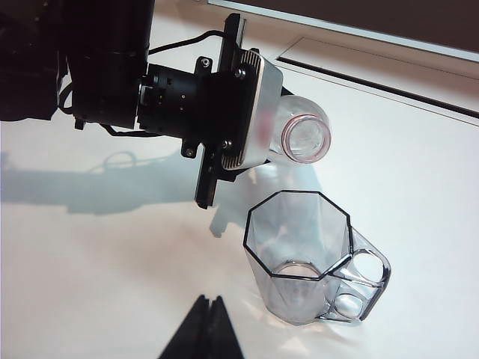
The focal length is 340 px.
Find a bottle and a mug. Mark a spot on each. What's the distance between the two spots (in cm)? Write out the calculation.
Bottle: at (301, 134), depth ≈ 24.3 cm
Mug: at (307, 262), depth ≈ 34.5 cm
Offset across the image ≈ 11.8 cm
Depth offset = 34.5 − 24.3 = 10.2 cm
Distance = √(offset across the image² + depth offset²) = √(11.8² + 10.2²) = 15.6 cm
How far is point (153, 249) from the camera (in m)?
0.38
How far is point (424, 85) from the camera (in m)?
0.53
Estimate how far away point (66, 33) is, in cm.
24.4
